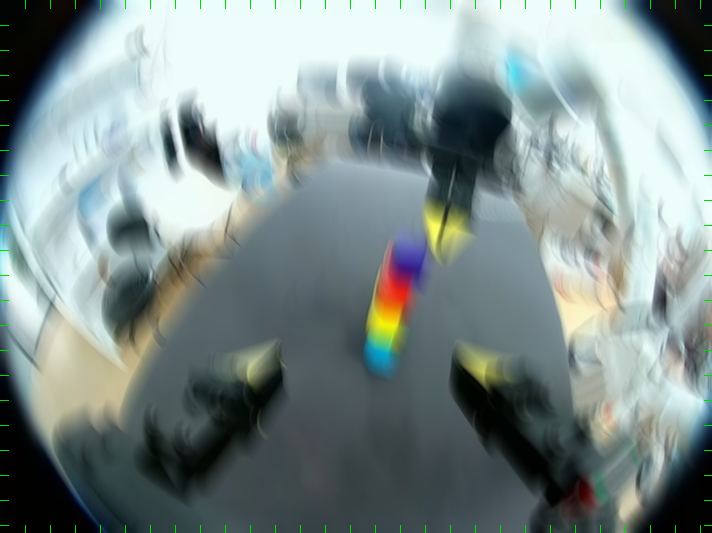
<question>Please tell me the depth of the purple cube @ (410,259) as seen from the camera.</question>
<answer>20.4 cm</answer>
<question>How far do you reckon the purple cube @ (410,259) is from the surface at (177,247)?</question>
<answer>123.5 cm</answer>
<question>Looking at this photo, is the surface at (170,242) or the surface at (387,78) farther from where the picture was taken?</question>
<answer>The surface at (387,78)</answer>
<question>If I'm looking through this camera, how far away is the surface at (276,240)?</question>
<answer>42.2 cm</answer>
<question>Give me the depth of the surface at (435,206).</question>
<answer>20.2 cm</answer>
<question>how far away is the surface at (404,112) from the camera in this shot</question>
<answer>167.1 cm</answer>
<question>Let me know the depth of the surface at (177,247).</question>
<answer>90.7 cm</answer>
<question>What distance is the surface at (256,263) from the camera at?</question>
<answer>38.0 cm</answer>
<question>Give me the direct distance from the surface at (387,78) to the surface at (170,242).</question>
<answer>201.5 cm</answer>
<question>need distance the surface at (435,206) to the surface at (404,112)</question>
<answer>199.0 cm</answer>
